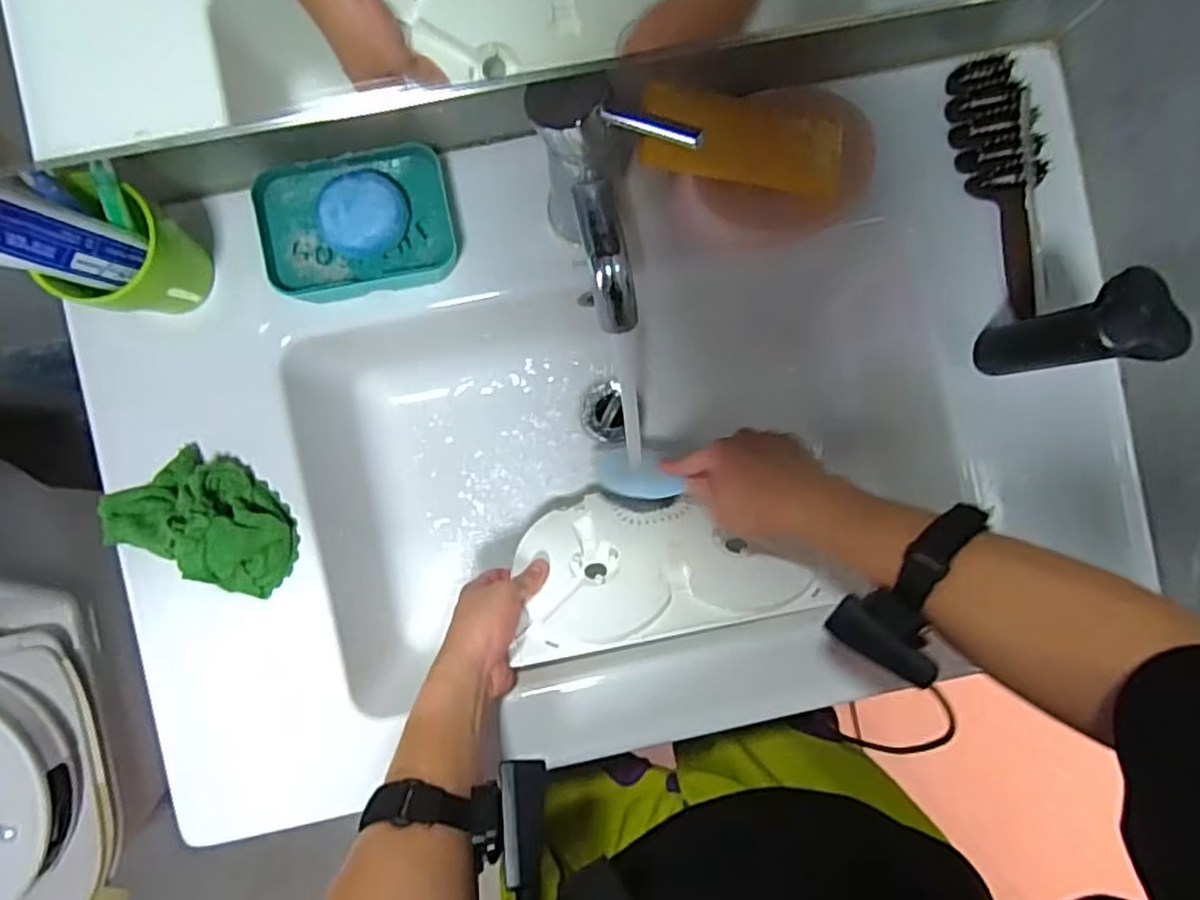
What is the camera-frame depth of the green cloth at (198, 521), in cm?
51.4
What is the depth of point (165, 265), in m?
0.446
